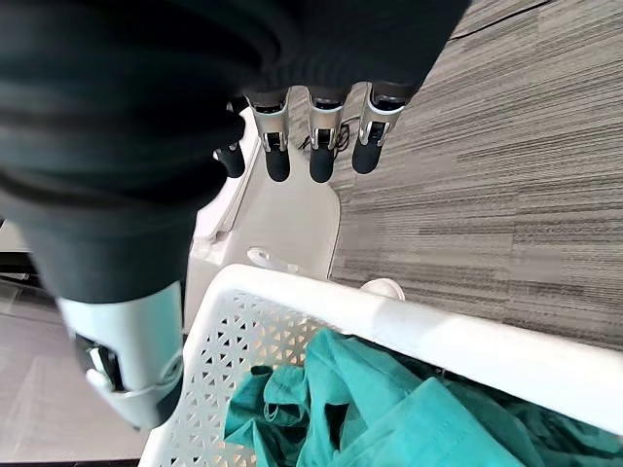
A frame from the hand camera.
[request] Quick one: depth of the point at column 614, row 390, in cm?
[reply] 7.3 cm
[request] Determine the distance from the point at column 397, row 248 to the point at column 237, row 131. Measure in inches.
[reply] 31.1 in
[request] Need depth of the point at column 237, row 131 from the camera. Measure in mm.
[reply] 61 mm
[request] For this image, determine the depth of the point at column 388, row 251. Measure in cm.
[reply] 81.9 cm
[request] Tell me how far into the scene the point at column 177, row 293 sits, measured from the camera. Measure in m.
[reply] 0.063 m
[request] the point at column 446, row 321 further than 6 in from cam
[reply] no
